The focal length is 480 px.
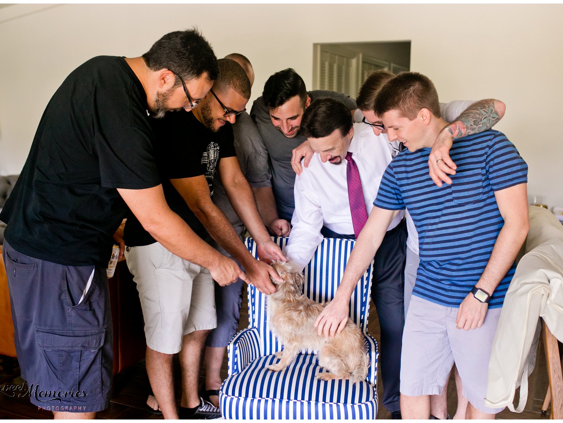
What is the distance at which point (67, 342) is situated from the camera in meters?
1.79

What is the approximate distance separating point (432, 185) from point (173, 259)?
122 centimetres

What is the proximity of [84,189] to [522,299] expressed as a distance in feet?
5.08

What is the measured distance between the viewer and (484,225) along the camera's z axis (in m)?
1.81

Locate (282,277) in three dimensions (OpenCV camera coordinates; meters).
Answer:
(0.01, 0.30, 2.22)

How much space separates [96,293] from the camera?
6.12ft

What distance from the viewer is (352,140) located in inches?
98.4

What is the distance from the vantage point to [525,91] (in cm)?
475

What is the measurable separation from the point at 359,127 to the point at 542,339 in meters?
1.50

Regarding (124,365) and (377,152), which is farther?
(124,365)

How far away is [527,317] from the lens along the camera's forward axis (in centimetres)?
151

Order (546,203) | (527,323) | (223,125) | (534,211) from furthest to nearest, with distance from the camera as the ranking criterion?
(546,203) > (534,211) > (223,125) > (527,323)

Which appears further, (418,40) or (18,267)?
(418,40)

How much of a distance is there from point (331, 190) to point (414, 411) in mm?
1109

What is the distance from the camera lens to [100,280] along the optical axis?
190cm

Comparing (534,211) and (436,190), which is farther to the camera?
(534,211)

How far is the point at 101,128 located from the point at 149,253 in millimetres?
805

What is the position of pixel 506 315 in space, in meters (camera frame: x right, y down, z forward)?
(0.75, 0.34, 1.57)

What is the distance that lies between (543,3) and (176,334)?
4573mm

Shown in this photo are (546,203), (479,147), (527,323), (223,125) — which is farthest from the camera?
(546,203)

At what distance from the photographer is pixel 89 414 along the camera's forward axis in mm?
1852

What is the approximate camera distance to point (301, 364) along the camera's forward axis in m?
2.18

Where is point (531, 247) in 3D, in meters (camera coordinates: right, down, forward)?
(1.19, 0.17, 2.24)
